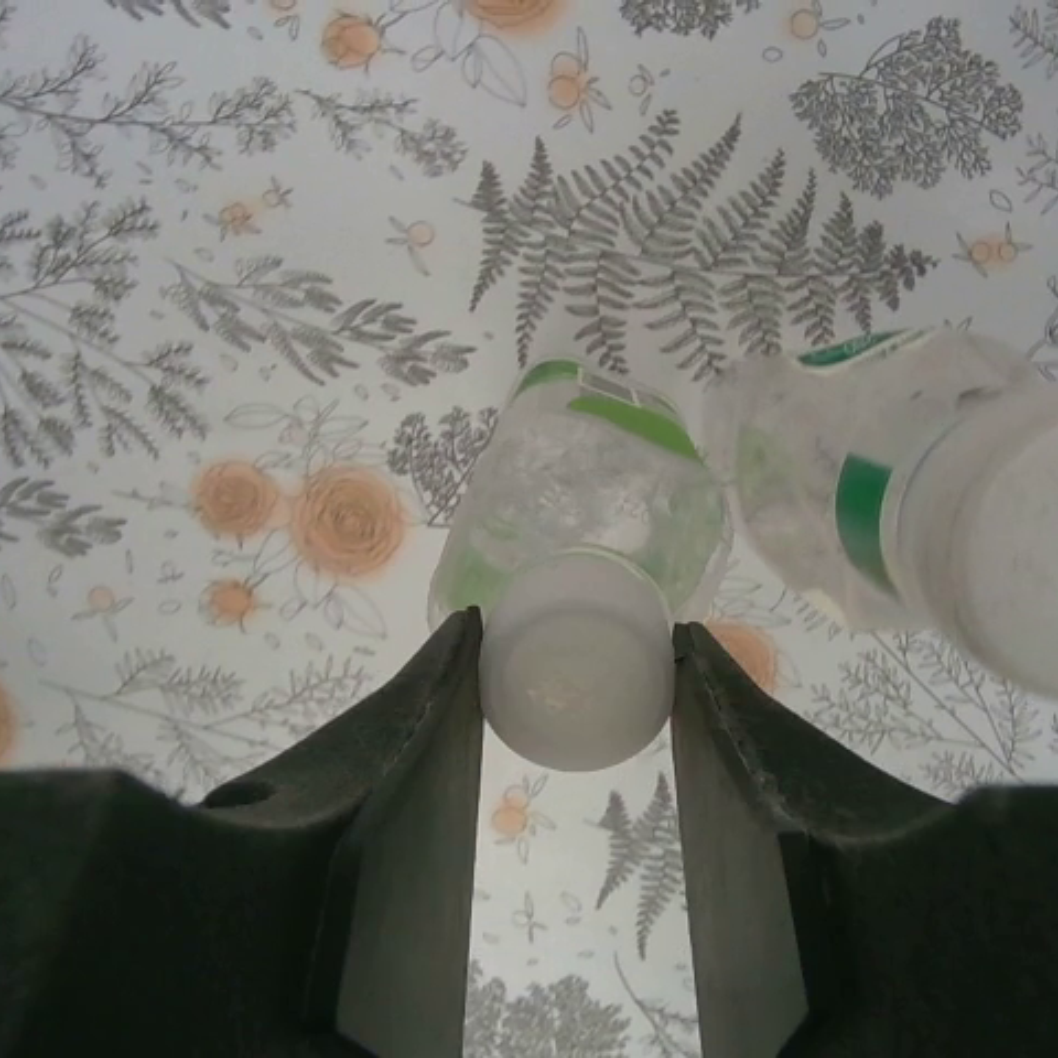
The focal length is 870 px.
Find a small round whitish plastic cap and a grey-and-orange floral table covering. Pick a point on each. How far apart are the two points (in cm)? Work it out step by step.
Small round whitish plastic cap: pixel (576, 649), depth ≈ 13.6 cm
Grey-and-orange floral table covering: pixel (232, 258), depth ≈ 29.9 cm
Difference in the image plane ≈ 16.6 cm
Depth difference = 29.9 − 13.6 = 16.3 cm
Straight-line distance = √(difference in the image plane² + depth difference²) = √(16.6² + 16.3²) = 23.3 cm
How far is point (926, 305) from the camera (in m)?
0.297
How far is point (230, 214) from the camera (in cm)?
29.6
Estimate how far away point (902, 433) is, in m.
0.141
